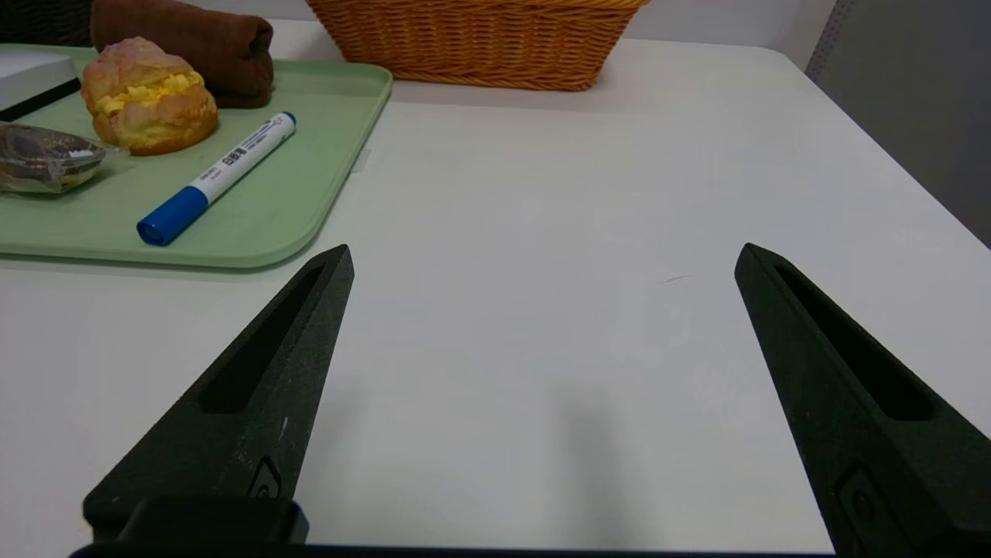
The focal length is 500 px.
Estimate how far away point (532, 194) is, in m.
0.321
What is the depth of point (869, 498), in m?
0.071
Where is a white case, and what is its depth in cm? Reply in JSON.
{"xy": [30, 77], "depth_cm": 37.1}
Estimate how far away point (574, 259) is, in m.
0.276
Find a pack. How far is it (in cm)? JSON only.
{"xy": [42, 160], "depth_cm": 27.8}
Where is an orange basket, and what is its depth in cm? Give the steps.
Location: (479, 42)
Edges: (336, 45), (615, 45)
Span in the image = 615 - 336 = 279 px
Actual span ≈ 23.6 cm
Depth = focal length × actual span / span in the image = 500 × 23.6 / 279 = 42.3 cm
